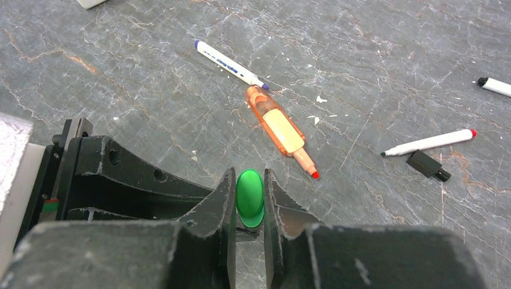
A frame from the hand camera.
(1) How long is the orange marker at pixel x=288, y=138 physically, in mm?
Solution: about 117 mm
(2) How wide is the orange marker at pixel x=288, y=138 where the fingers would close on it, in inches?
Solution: about 1.0 in
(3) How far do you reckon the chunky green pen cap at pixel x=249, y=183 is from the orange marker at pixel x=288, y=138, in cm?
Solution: about 10.4 cm
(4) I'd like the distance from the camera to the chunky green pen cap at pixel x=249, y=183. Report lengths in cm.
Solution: about 15.3 cm
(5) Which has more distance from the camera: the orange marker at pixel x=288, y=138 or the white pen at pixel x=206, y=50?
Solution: the white pen
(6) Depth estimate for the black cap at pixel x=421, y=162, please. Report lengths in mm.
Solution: about 225 mm
